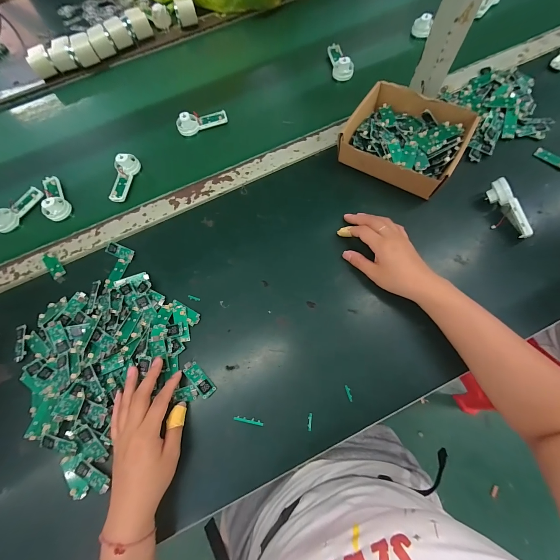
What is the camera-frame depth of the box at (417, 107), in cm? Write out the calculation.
Edge pixels: (352, 113), (460, 160)
True size parallel to the image plane: about 19.0 cm
Apparent size = sqrt((460 - 352)^2 + (160 - 113)^2) = 118 px
Focal length: about 260 px
Distance = focal length * true size / apparent size = 260 * 19.0 / 118 = 41.9 cm
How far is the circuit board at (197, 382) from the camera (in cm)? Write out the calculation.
Edge pixels: (186, 364), (211, 395)
True size parallel to the image plane: about 5.3 cm
Apparent size = sqrt((211 - 186)^2 + (395 - 364)^2) = 40 px
Distance = focal length * true size / apparent size = 260 * 5.3 / 40 = 34.5 cm
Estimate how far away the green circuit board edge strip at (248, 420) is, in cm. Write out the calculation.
Edge pixels: (233, 417), (263, 424)
True size parallel to the image plane: about 3.8 cm
Apparent size = sqrt((263 - 233)^2 + (424 - 417)^2) = 31 px
Distance = focal length * true size / apparent size = 260 * 3.8 / 31 = 31.9 cm
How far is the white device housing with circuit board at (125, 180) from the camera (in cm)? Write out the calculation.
Edge pixels: (128, 153), (121, 203)
True size parallel to the image plane: about 8.7 cm
Apparent size = sqrt((128 - 121)^2 + (203 - 153)^2) = 50 px
Distance = focal length * true size / apparent size = 260 * 8.7 / 50 = 45.2 cm
